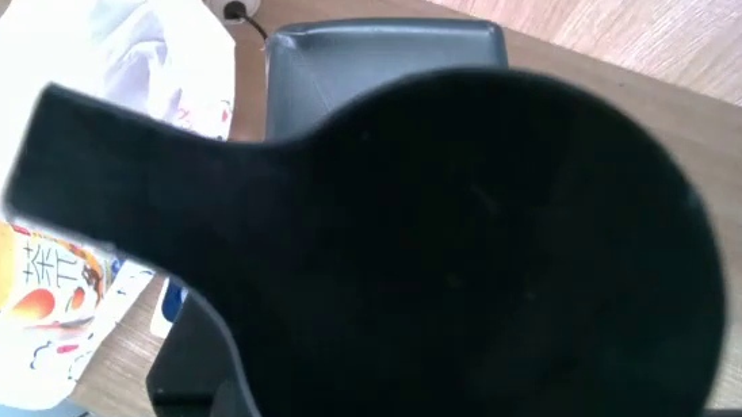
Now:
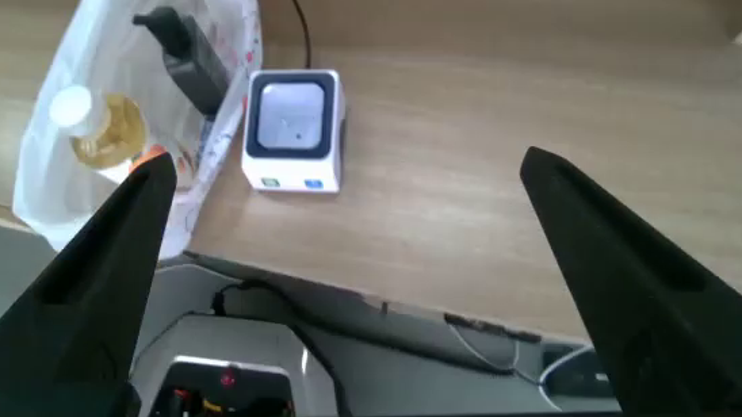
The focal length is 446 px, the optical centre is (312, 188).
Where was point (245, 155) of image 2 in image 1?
[158, 317]
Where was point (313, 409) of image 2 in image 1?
out of view
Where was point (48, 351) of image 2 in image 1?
on the gripper
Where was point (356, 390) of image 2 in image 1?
out of view
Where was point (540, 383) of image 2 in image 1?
out of view
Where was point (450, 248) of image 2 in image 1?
out of view
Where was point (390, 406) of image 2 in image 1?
out of view
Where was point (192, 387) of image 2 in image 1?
out of view
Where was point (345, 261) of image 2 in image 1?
out of view
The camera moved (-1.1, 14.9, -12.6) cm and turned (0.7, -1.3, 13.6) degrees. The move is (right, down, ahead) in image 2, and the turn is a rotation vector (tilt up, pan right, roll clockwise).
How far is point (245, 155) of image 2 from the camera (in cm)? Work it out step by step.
In image 1: (158, 317)
Lens distortion: small
Corrected for the turn = (158, 317) rotated by (-0.7, 1.3, -13.6) degrees = (204, 353)
Parallax in y = 353 − 155 = 198 px
Pixels from centre = 353 − 188 = 165 px
Depth = (focal length × move down − pixels from centre × move ahead) ÷ parallax = (446 × 14.9 − 165 × (-12.6)) ÷ 198 = (6645.4 − (-2079)) ÷ 198 = 8724.4 ÷ 198 = 44.1 cm
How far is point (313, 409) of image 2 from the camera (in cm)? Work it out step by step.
In image 1: out of view, so can't triangulate
Depth ≈ 83.7 cm
